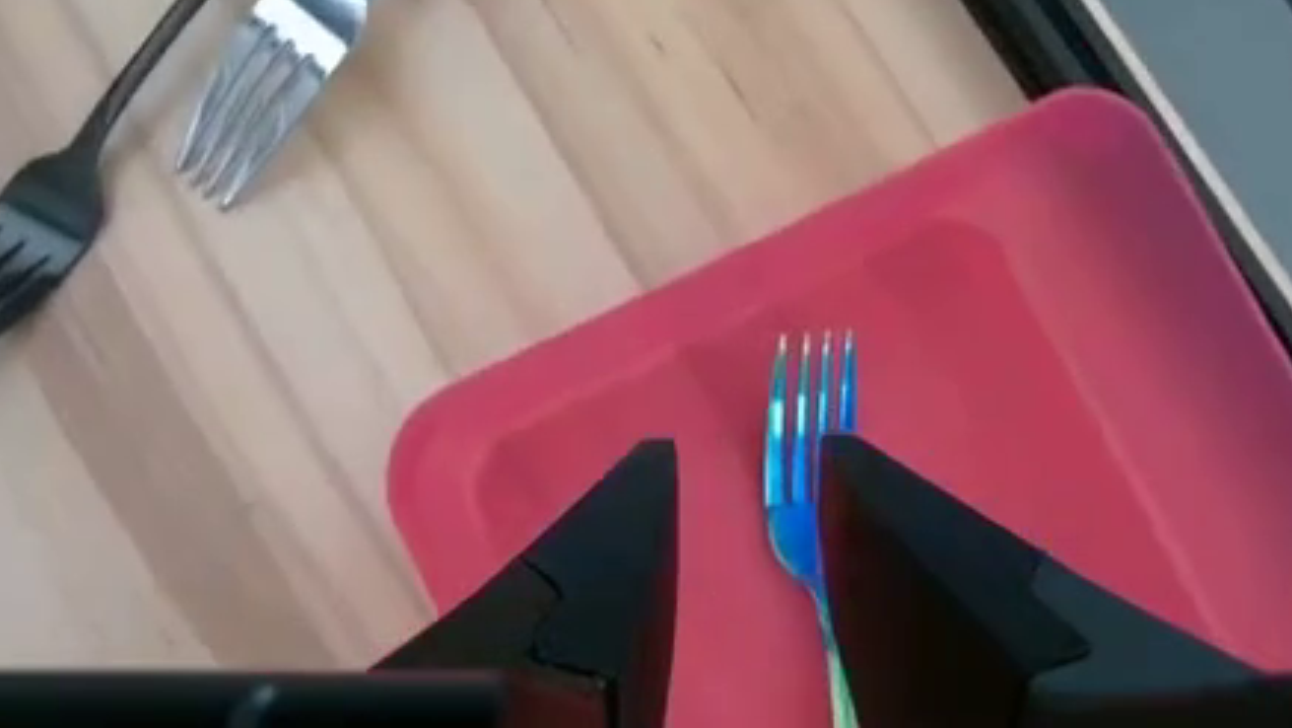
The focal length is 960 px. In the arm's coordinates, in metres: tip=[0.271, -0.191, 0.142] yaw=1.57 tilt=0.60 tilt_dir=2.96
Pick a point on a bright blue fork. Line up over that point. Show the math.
Bright blue fork: pixel (814, 403)
Spot straight below the gripper: (637, 507)
Gap right in the picture ≈ 0.048 m
Gap up in the picture ≈ 0.028 m
Picture right, in the arm's axes = (cos(yaw), sin(yaw)) = (cos(1.57), sin(1.57)) = (0.001, 1.000)
Picture up, in the arm's axes = (-sin(yaw), cos(yaw)) = (-1.000, 0.001)
Move = gap right · picture right + gap up · picture up = 0.048 · (0.001, 1.000) + 0.028 · (-1.000, 0.001) = (-0.028, 0.048) m
New position = tip + move = (0.271, -0.191) + (-0.028, 0.048) = (0.243, -0.143) m
Distance to move = √((-0.028)² + 0.048²) = 0.056 m
Lined up to begin with (within 0.02 m)? 0.056 ≥ 0.02, so no
